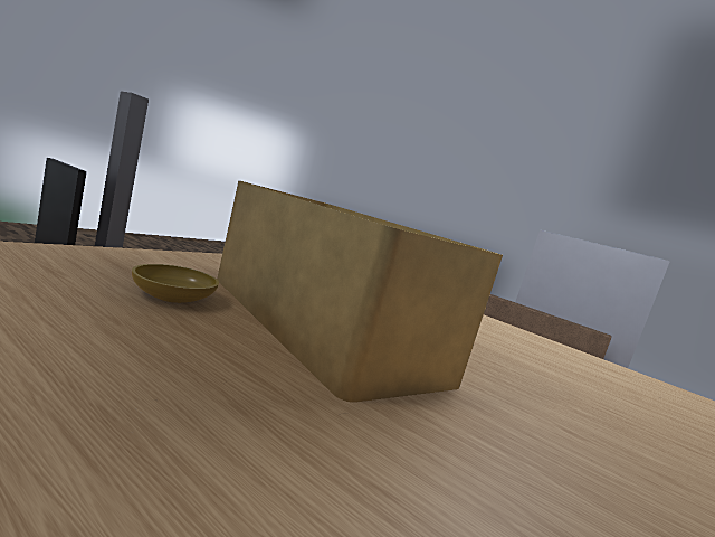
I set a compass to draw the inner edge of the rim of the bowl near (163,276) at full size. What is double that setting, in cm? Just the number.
9.9

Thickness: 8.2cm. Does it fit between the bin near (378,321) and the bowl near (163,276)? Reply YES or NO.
NO

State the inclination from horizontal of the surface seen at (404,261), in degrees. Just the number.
90

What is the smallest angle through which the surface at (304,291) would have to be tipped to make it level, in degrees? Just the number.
90

